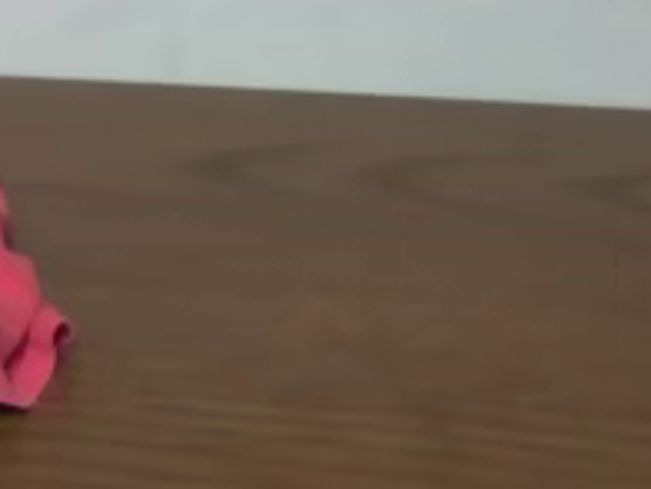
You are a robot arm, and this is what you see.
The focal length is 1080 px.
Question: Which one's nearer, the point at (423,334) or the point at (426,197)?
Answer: the point at (423,334)

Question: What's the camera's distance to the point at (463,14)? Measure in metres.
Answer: 0.61 m

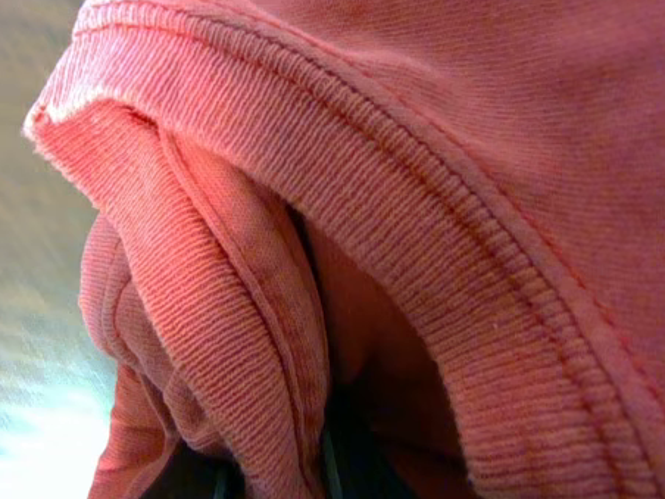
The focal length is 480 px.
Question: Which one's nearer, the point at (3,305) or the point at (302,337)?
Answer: the point at (302,337)

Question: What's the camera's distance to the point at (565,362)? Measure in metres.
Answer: 0.07 m

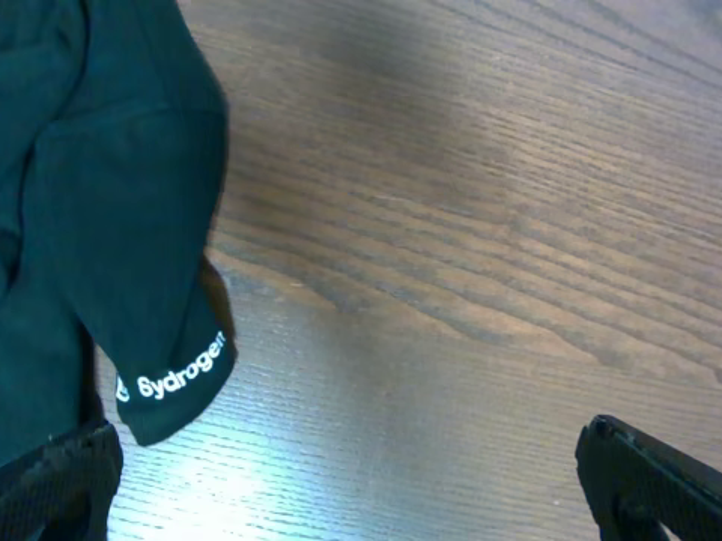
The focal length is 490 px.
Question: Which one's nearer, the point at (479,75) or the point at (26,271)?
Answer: the point at (26,271)

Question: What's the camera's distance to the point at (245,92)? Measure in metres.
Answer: 0.27 m

